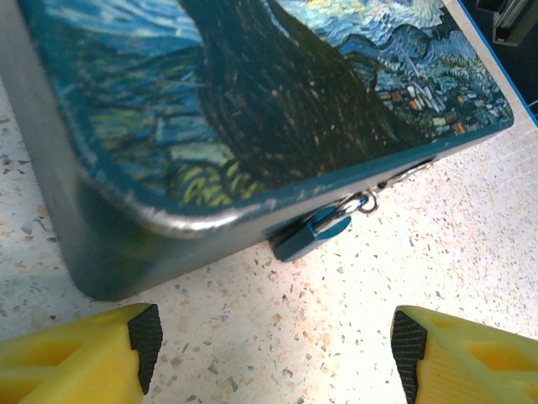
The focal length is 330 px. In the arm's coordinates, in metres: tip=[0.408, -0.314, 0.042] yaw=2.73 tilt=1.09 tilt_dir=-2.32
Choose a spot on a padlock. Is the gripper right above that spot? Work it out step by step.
Padlock: pixel (313, 236)
Spot straight below the gripper: (229, 334)
Gap right in the picture ≈ 0.015 m
Gap up in the picture ≈ 0.030 m
Picture right, in the arm's axes = (cos(yaw), sin(yaw)) = (cos(2.73), sin(2.73)) = (-0.916, 0.400)
Picture up, in the arm's axes = (-sin(yaw), cos(yaw)) = (-0.400, -0.916)
Move = gap right × picture right + gap up × picture up = 0.015 × (-0.916, 0.400) + 0.030 × (-0.400, -0.916) = (-0.026, -0.021) m
Target = tip + move = (0.408, -0.314) + (-0.026, -0.021) = (0.382, -0.335) m
Length of the move = √((-0.026)² + (-0.021)²) = 0.033 m
Lined up (within 0.02 m)? 0.033 ≥ 0.02, so no
